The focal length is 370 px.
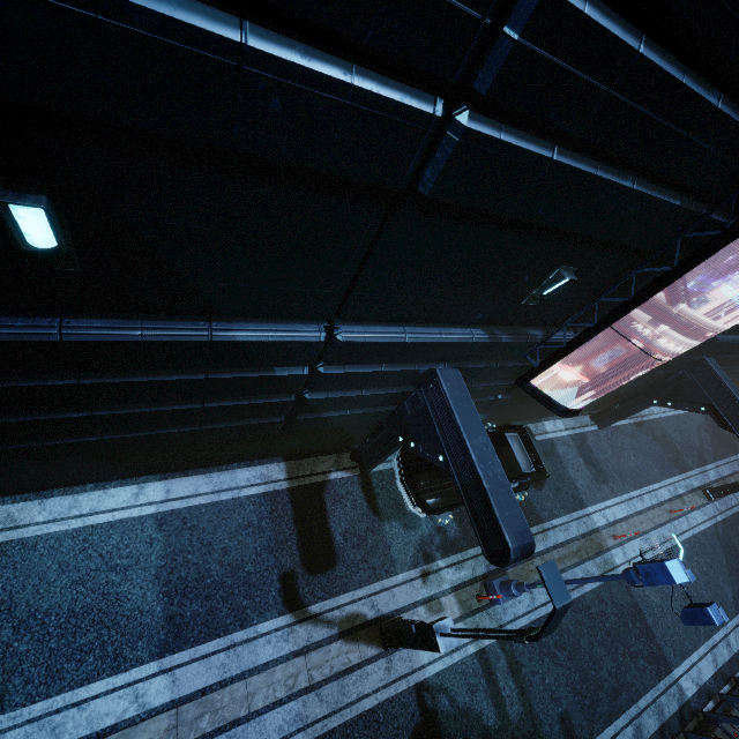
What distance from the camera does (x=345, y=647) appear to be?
27.9 ft

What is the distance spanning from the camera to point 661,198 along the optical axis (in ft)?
15.6

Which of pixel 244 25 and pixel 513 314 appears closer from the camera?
pixel 244 25

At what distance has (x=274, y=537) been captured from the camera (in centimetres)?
914

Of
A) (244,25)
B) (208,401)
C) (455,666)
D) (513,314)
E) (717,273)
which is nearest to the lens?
(244,25)

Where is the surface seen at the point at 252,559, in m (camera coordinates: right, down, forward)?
(-2.76, 4.48, 8.71)

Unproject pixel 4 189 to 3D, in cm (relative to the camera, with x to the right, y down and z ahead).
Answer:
(-271, -133, 274)

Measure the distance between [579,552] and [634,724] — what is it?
431 cm

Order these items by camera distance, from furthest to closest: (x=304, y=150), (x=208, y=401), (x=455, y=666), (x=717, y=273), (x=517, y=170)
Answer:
1. (x=455, y=666)
2. (x=717, y=273)
3. (x=208, y=401)
4. (x=517, y=170)
5. (x=304, y=150)

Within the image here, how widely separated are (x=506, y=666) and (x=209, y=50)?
13103 millimetres

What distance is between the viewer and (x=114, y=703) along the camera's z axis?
21.9 feet

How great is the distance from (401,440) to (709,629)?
14190 millimetres

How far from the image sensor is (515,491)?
37.0ft

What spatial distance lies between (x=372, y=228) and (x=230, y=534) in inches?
313

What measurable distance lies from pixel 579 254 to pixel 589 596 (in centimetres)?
1159

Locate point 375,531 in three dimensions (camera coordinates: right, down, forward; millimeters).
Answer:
(176, 4487, 10219)

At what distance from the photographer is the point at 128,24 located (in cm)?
209

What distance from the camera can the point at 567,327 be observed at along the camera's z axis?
316 inches

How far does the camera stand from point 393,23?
2.42 m

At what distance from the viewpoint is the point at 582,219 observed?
15.4ft

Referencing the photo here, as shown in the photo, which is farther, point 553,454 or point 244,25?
point 553,454

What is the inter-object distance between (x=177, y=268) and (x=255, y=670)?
8.29m

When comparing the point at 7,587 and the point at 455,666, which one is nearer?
the point at 7,587
